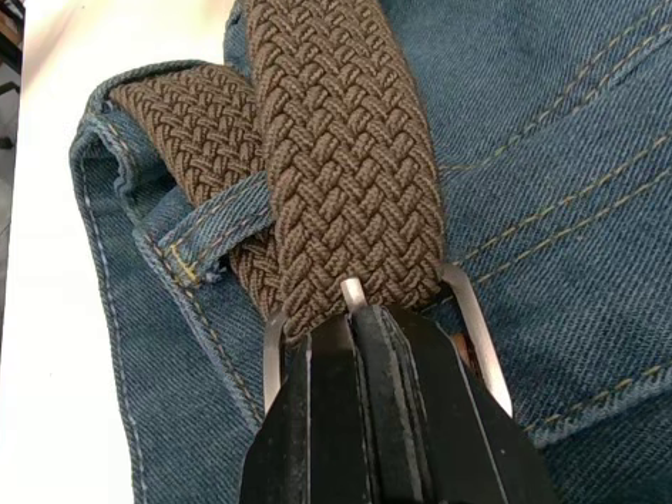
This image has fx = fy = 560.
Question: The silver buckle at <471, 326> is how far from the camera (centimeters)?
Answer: approximately 9.1 cm

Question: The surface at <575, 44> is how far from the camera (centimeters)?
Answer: approximately 14.0 cm

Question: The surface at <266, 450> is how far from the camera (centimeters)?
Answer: approximately 6.4 cm

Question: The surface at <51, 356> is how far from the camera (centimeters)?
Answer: approximately 20.8 cm

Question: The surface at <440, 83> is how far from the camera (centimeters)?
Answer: approximately 16.1 cm

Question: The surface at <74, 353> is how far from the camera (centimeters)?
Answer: approximately 20.4 cm

